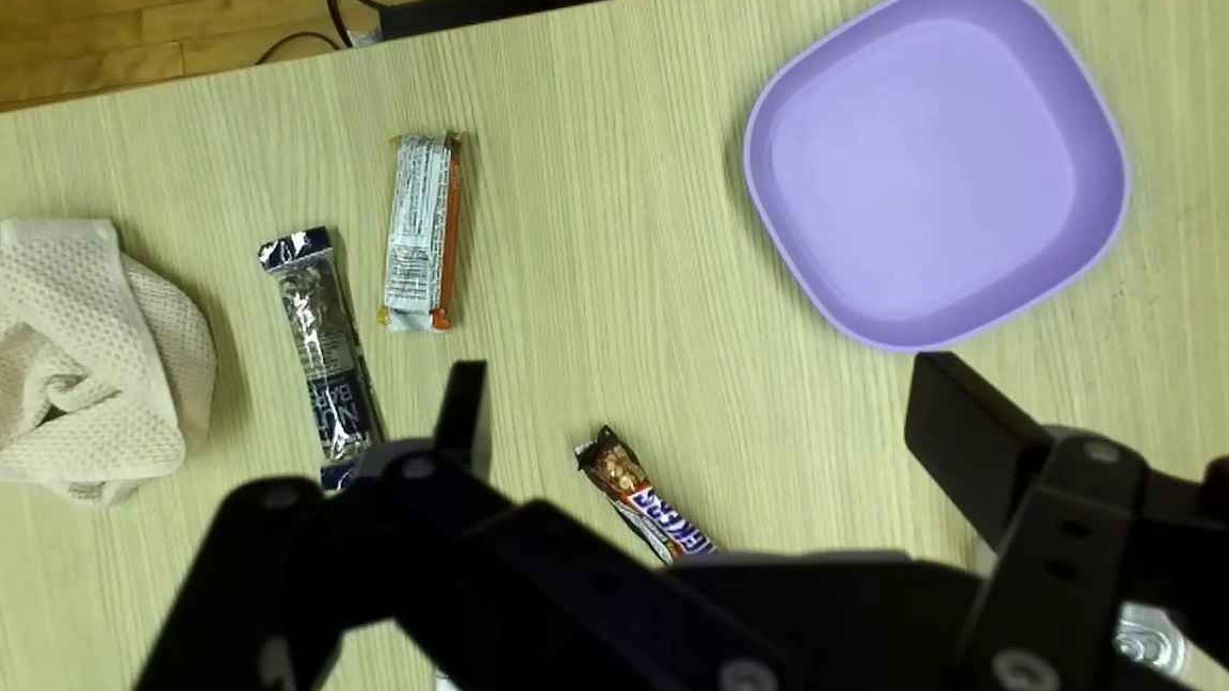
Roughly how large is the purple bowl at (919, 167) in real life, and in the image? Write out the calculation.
True size ≈ 19.0 cm
Opposite edges: (851, 20), (1020, 314)
Apparent size = sqrt((1020 - 851)^2 + (314 - 20)^2) = 339 px
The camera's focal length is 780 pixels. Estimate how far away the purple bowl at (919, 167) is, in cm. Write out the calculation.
Distance = focal length * true size / apparent size = 780 * 19.0 / 339 = 43.7 cm
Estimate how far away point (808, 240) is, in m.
0.466
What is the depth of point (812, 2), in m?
0.458
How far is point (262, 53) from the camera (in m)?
1.230
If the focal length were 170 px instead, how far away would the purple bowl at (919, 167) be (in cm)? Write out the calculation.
Distance = focal length * true size / apparent size = 170 * 19.0 / 339 = 9.5 cm
